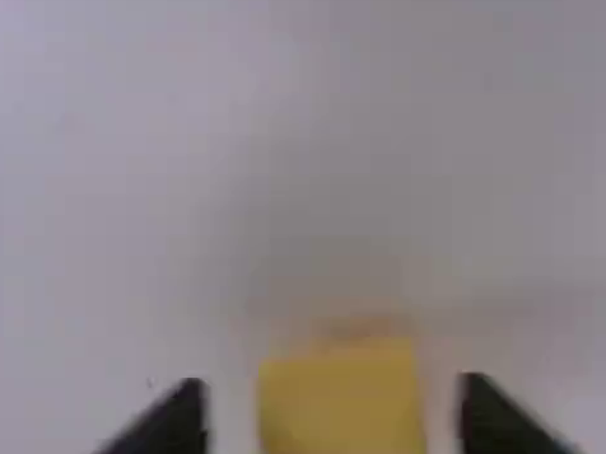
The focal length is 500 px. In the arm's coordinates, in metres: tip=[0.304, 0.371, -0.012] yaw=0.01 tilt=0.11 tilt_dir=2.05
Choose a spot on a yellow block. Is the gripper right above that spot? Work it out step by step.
Yellow block: pixel (343, 412)
Going straight down, the gripper lands at: (334, 403)
Gap right in the picture ≈ 0.002 m
Gap up in the picture ≈ 0.002 m
Picture right, in the arm's axes = (cos(yaw), sin(yaw)) = (cos(0.01), sin(0.01)) = (1.000, 0.010)
Picture up, in the arm's axes = (-sin(yaw), cos(yaw)) = (-0.010, 1.000)
Move = gap right * picture right + gap up * picture up = 0.002 * (1.000, 0.010) + 0.002 * (-0.010, 1.000) = (0.002, 0.002) m
Target = tip + move = (0.304, 0.371) + (0.002, 0.002) = (0.306, 0.373) m
Distance to move = sqrt(0.002^2 + 0.002^2) = 0.003 m
Lined up (within 0.02 m)? 0.003 < 0.02, so yes
